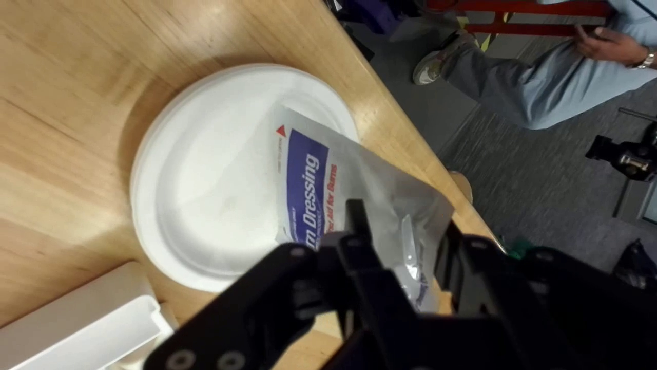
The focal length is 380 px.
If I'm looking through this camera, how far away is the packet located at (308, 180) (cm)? Roughly 19.9 cm.
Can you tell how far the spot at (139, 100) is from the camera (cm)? Looks like 20.3 cm.
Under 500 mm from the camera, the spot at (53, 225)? Yes.
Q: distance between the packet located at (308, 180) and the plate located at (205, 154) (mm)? roughly 67 mm
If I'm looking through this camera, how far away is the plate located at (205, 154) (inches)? Depth: 8.7 in.
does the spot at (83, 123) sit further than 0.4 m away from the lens No.
